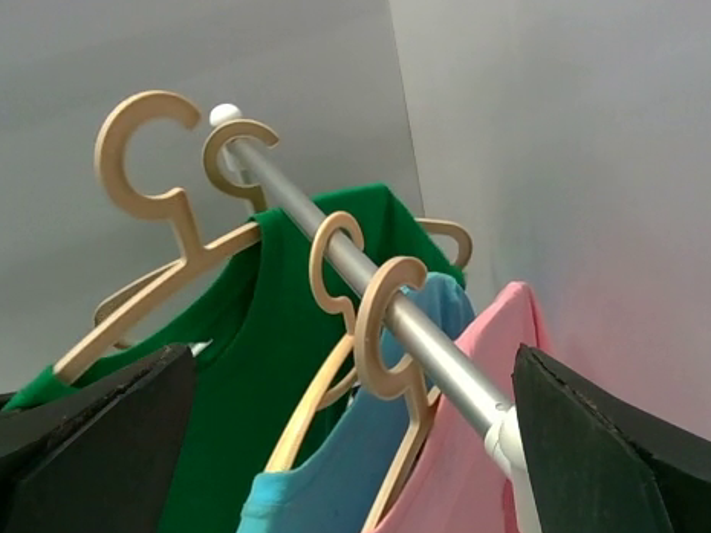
Prompt: What is the distance between the camera and the point at (580, 205)?
Response: about 49.2 cm

Prompt: How far does the camera sit from the point at (332, 469)?
Response: about 36.3 cm

Prompt: camera-to-point at (159, 51) minus camera-to-point at (525, 516)?
Response: about 43.7 cm

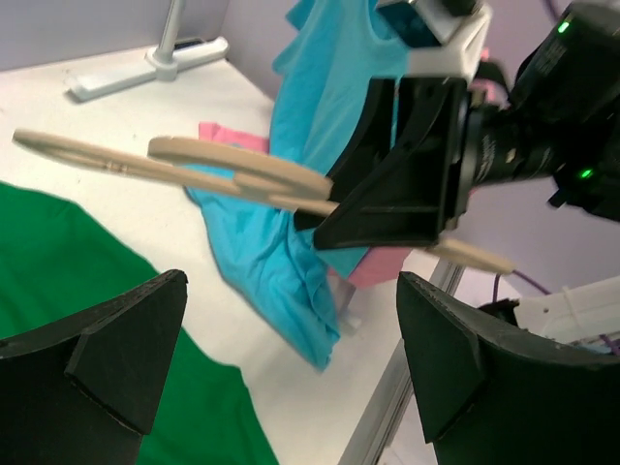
Prompt: What is the distance between the camera and the point at (604, 233)?
Response: about 66.9 cm

Prompt: How far does the camera sit from the point at (572, 114)?
Response: about 24.3 cm

Prompt: camera-to-point at (162, 326) minus camera-to-point at (523, 339)?
Response: about 4.6 cm

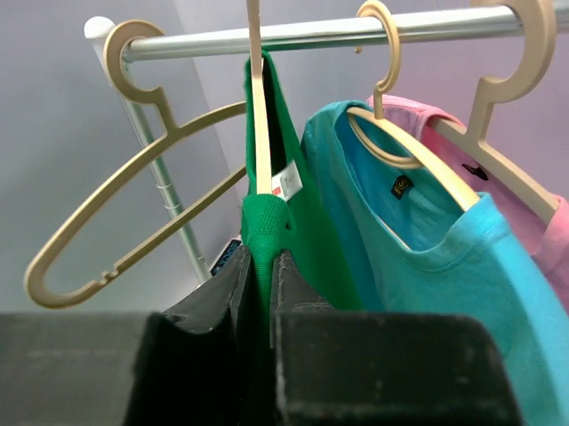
Prompt: What is the distance between the camera and the point at (36, 171)?
Response: about 40.6 cm

Prompt: How far does the camera sit from the point at (523, 149)?
Response: about 47.3 cm

Prompt: camera-to-point at (70, 221) minus camera-to-point at (510, 23)?
Response: about 12.0 cm

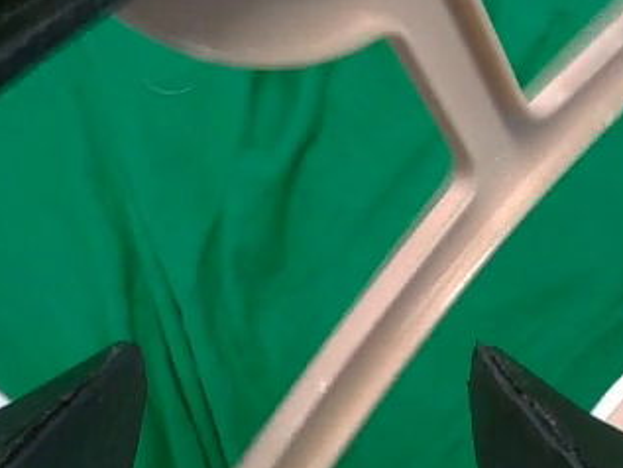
Prompt: What is the distance between the camera and the point at (154, 358)?
Response: about 37.5 cm

Prompt: How far does the camera sit from the point at (323, 286)?
Response: about 37.5 cm

